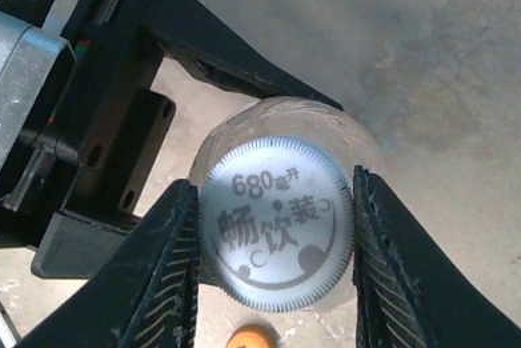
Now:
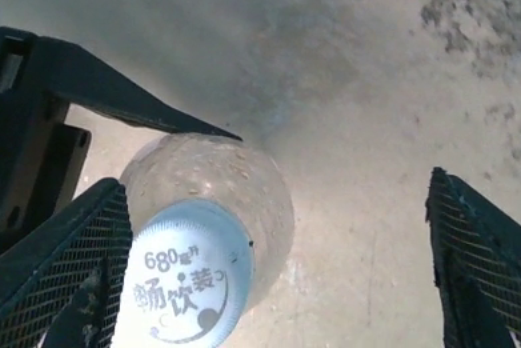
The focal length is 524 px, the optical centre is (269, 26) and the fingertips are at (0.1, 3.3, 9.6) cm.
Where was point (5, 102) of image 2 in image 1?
[100, 33]
